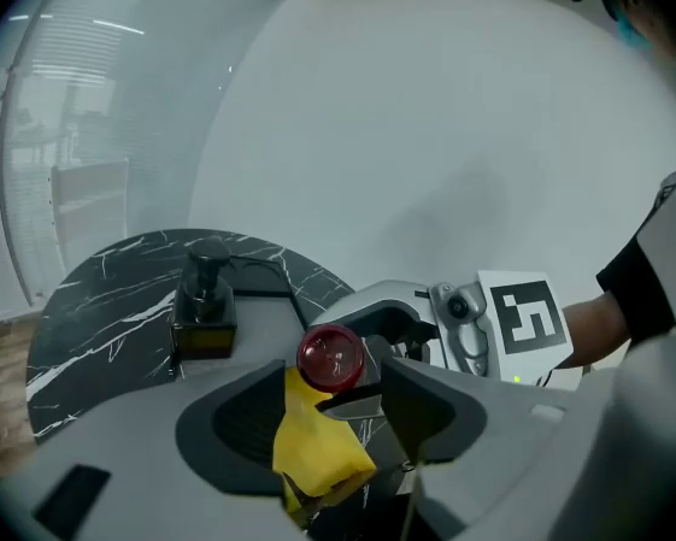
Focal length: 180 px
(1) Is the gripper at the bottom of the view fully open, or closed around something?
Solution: Closed around something
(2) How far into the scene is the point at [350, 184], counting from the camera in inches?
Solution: 25.9 inches
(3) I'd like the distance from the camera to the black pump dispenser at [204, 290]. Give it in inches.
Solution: 6.0 inches
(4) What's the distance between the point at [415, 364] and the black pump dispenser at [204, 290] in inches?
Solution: 7.3 inches
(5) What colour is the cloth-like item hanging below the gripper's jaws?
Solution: It is yellow.
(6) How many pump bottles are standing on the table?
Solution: There is one pump bottle on the table.
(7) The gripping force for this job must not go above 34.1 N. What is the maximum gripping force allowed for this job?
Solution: 34.1 N
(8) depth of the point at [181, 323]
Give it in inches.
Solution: 5.5 inches
